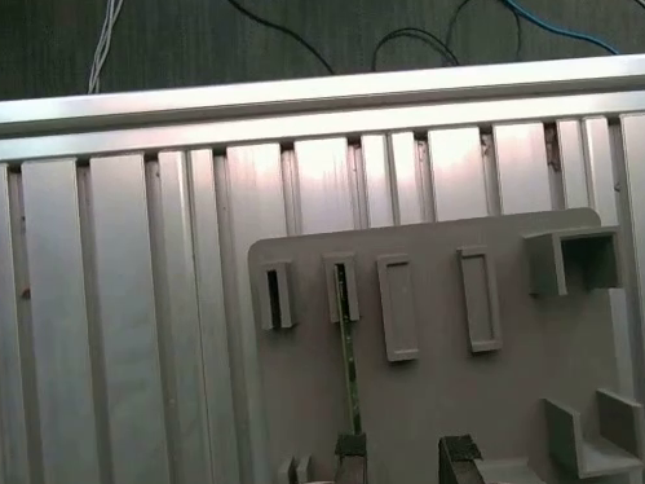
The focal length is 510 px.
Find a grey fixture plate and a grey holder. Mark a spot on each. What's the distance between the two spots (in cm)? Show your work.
Grey fixture plate: pixel (446, 375), depth ≈ 29.4 cm
Grey holder: pixel (615, 451), depth ≈ 27.3 cm
Gap in the image plane ≈ 9.5 cm
Depth gap = 29.4 - 27.3 = 2.1 cm
Total distance = √(gap in the image plane² + depth gap²) = √(9.5² + 2.1²) = 9.7 cm
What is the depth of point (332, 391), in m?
0.291
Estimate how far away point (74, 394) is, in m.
0.292
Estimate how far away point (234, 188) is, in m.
0.301
